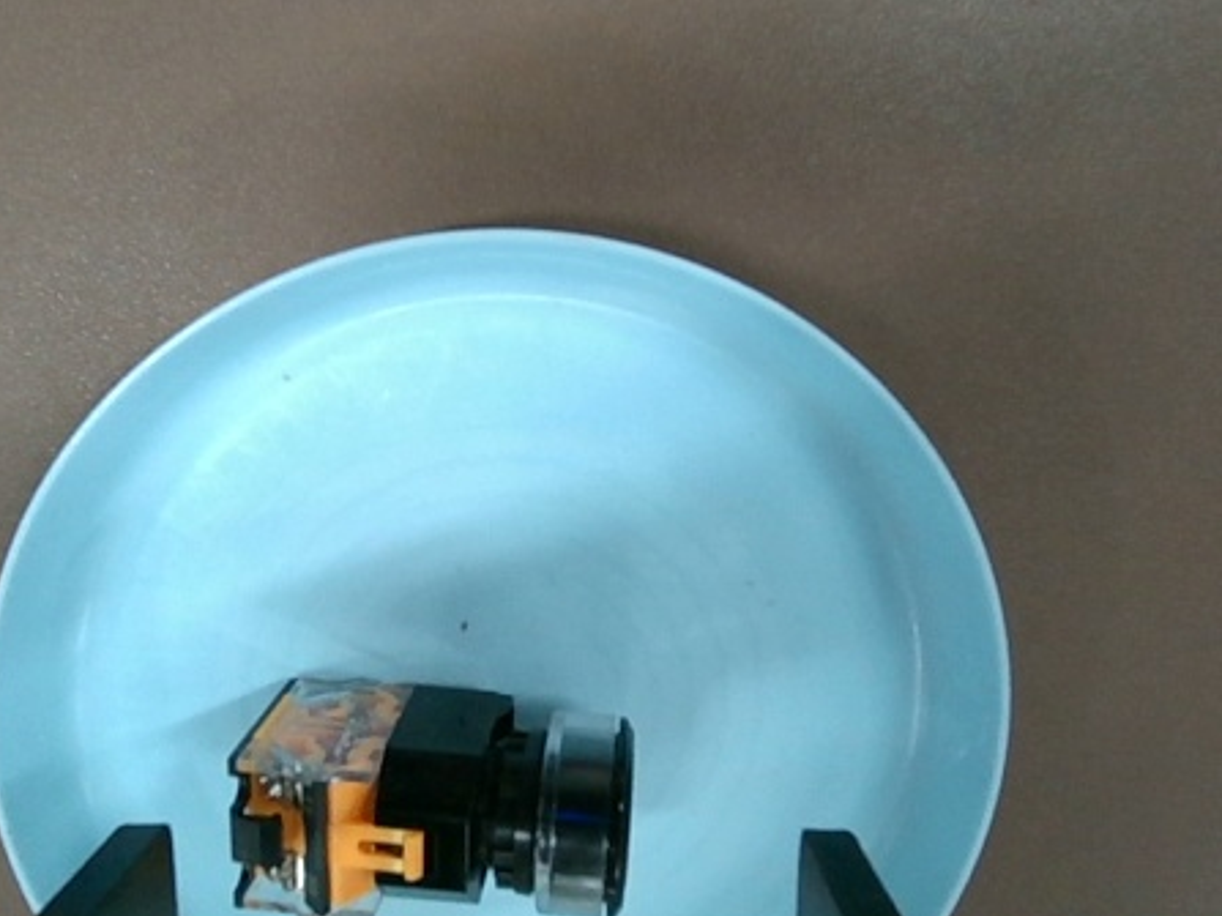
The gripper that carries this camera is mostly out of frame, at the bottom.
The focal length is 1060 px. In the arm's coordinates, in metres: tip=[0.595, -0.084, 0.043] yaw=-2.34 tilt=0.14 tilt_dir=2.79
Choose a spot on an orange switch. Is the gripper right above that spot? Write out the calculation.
Orange switch: at (430, 794)
Spot straight below the gripper: (486, 854)
Offset right in the image ≈ -0.009 m
Offset up in the image ≈ 0.011 m
Image right, in the arm's axes = (cos(yaw), sin(yaw)) = (cos(-2.34), sin(-2.34)) = (-0.696, -0.718)
Image up, in the arm's axes = (-sin(yaw), cos(yaw)) = (0.718, -0.696)
Move = offset right · image right + offset up · image up = -0.009 · (-0.696, -0.718) + 0.011 · (0.718, -0.696) = (0.014, -0.001) m
Goal = tip + move = (0.595, -0.084) + (0.014, -0.001) = (0.609, -0.085) m
Distance to move = √(0.014² + (-0.001)²) = 0.014 m
Lined up (within 0.02 m)? 0.014 < 0.02, so yes
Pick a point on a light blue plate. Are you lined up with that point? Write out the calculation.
Light blue plate: at (490, 449)
Spot straight below the gripper: (486, 854)
Offset right in the image ≈ 0.002 m
Offset up in the image ≈ 0.062 m
Image right, in the arm's axes = (cos(yaw), sin(yaw)) = (cos(-2.34), sin(-2.34)) = (-0.696, -0.718)
Image up, in the arm's axes = (-sin(yaw), cos(yaw)) = (0.718, -0.696)
Move = offset right · image right + offset up · image up = 0.002 · (-0.696, -0.718) + 0.062 · (0.718, -0.696) = (0.043, -0.045) m
Goal = tip + move = (0.595, -0.084) + (0.043, -0.045) = (0.638, -0.129) m
Distance to move = √(0.043² + (-0.045)²) = 0.062 m
Lined up (within 0.02 m)? 0.062 ≥ 0.02, so no
